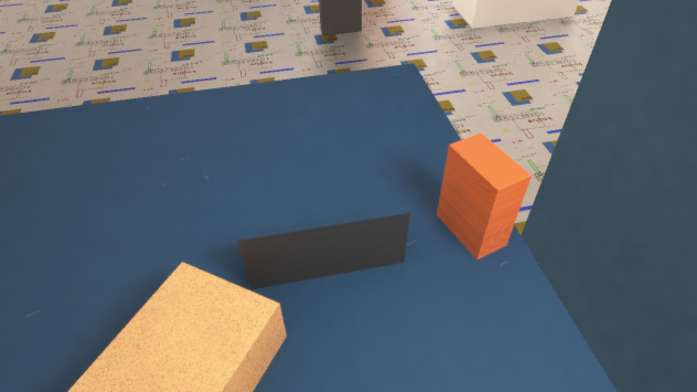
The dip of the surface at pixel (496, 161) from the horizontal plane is 0°.
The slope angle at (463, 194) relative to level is 90°.
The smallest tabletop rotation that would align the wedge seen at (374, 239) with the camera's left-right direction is 12°.
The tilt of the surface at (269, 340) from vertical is 0°.
